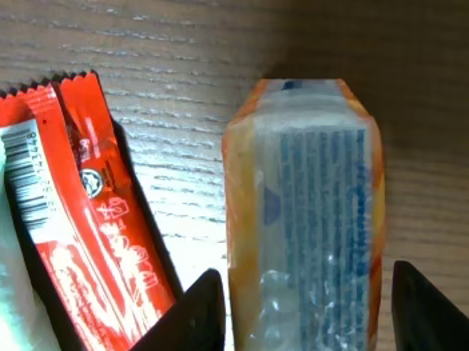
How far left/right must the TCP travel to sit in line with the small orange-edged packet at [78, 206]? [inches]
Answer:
Left: 2.3 inches.
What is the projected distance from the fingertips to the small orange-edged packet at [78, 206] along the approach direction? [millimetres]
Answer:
27 millimetres.
